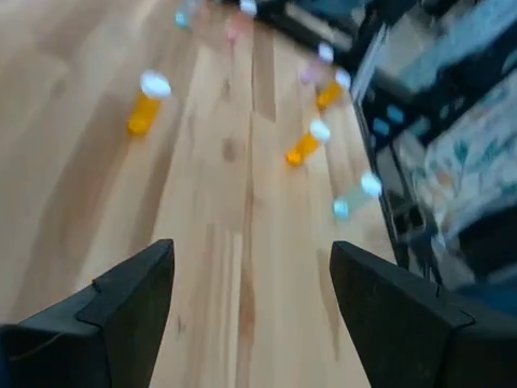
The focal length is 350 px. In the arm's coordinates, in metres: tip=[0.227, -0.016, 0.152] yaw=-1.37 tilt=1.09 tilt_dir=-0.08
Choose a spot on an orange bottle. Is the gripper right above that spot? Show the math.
Orange bottle: at (154, 93)
Spot straight below the gripper: (119, 372)
Error right in the picture ≈ -0.024 m, ignoring height (the point only appears right of the landing spot because of the viewpoint)
Error up in the picture ≈ 0.216 m
Picture right, in the arm's axes = (cos(yaw), sin(yaw)) = (cos(-1.37), sin(-1.37)) = (0.199, -0.980)
Picture up, in the arm's axes = (-sin(yaw), cos(yaw)) = (0.980, 0.199)
Move = error right * picture right + error up * picture up = -0.024 * (0.199, -0.980) + 0.216 * (0.980, 0.199) = (0.207, 0.067) m
Target = tip + move = (0.227, -0.016) + (0.207, 0.067) = (0.434, 0.051) m
Distance to move = sqrt(0.207^2 + 0.067^2) = 0.218 m
Lined up (within 0.02 m)? 0.218 >= 0.02, so no
